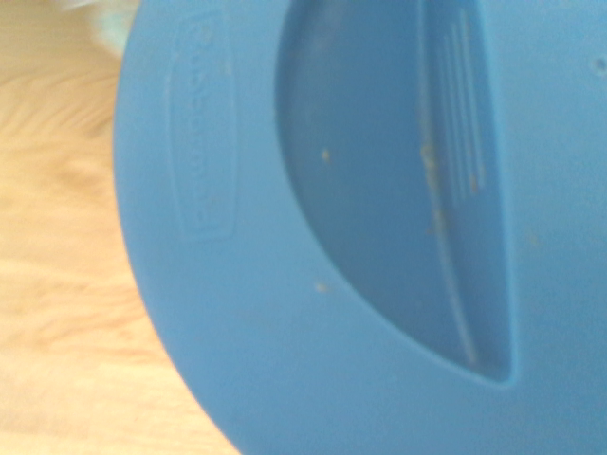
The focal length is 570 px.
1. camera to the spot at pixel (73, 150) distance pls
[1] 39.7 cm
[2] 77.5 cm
[1]
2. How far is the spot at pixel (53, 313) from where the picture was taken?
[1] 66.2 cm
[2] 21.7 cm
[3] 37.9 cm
[3]
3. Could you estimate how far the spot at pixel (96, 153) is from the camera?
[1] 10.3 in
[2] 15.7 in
[2]
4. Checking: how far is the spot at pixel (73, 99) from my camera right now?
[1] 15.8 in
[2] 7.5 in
[1]
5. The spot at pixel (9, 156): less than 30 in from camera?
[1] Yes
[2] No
[1]
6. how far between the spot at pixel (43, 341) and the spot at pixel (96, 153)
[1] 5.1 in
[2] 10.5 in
[1]
